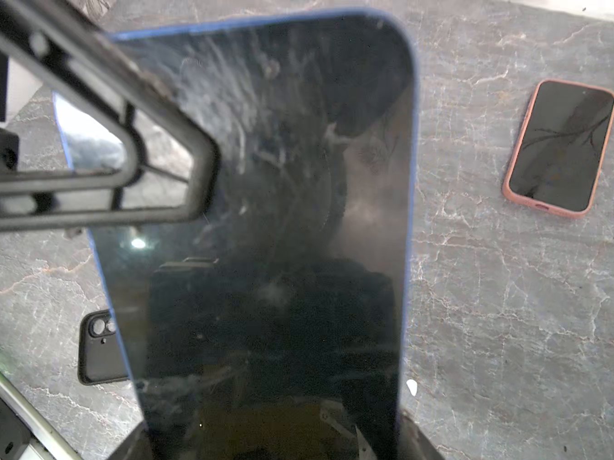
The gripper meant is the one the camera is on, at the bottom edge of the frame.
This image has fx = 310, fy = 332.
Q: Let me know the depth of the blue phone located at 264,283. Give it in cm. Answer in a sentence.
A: Along the camera's viewing axis, the blue phone located at 264,283 is 7.0 cm out.
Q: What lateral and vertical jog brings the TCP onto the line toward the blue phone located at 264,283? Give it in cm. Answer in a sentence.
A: Relative to where the gripper currently aims, the blue phone located at 264,283 lies 0.1 cm to the left and 5.2 cm up.
